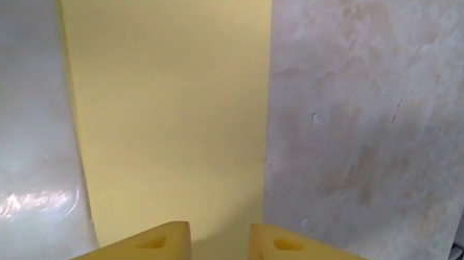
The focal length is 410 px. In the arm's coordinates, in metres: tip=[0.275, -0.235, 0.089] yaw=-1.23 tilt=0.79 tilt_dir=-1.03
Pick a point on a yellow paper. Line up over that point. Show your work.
Yellow paper: at (166, 31)
Where the gripper would land: (69, 141)
Error right in the image ≈ 0.043 m
Error up in the image ≈ 0.035 m
Image right, in the arm's axes = (cos(yaw), sin(yaw)) = (cos(-1.23), sin(-1.23)) = (0.334, -0.942)
Image up, in the arm's axes = (-sin(yaw), cos(yaw)) = (0.942, 0.334)
Move = error right · image right + error up · image up = 0.043 · (0.334, -0.942) + 0.035 · (0.942, 0.334) = (0.047, -0.029) m
New position = tip + move = (0.275, -0.235) + (0.047, -0.029) = (0.322, -0.264) m
Distance to move = √(0.047² + (-0.029)²) = 0.055 m
Lined up already (within 0.02 m)? 0.055 ≥ 0.02, so no
